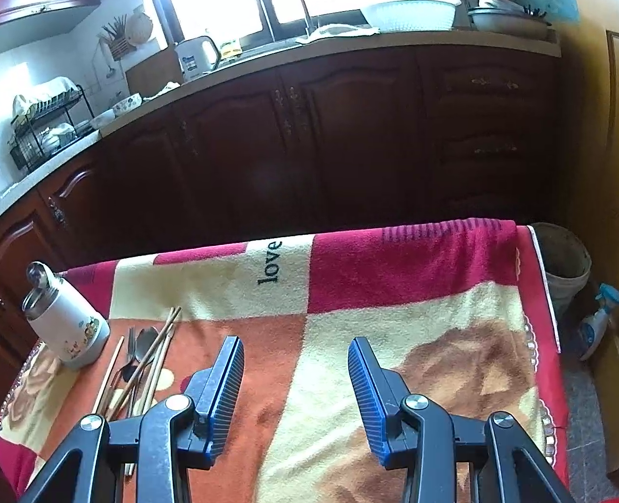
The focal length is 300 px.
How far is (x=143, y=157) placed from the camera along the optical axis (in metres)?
1.043

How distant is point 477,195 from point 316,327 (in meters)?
0.899

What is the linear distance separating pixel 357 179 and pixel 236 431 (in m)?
0.893

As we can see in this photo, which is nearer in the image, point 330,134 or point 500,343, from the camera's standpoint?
point 500,343

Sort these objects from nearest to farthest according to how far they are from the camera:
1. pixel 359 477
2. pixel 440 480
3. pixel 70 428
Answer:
pixel 440 480 < pixel 359 477 < pixel 70 428

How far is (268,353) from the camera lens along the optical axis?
30.8 centimetres

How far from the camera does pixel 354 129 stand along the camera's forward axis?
0.883 meters

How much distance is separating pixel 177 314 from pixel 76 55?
2056mm

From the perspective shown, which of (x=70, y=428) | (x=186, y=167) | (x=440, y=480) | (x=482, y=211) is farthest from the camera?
(x=186, y=167)

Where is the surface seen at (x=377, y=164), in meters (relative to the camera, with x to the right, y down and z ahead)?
(0.227, -0.288, 0.948)

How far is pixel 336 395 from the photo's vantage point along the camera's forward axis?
0.834 ft

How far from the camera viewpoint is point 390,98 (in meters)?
0.794

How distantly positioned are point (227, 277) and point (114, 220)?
3.454 ft

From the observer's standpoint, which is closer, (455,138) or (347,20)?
(455,138)

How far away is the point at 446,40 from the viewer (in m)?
0.629

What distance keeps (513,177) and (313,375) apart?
0.994m

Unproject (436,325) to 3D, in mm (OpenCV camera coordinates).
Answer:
(128, 72, 275)

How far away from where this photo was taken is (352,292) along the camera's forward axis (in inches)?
12.57

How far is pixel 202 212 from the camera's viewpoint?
1197 mm

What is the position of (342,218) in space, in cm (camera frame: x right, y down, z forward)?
(12.3, -12.5, 111.2)

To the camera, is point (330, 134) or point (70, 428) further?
point (330, 134)

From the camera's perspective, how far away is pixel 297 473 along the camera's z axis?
19.9 centimetres

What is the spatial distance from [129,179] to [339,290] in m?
1.193
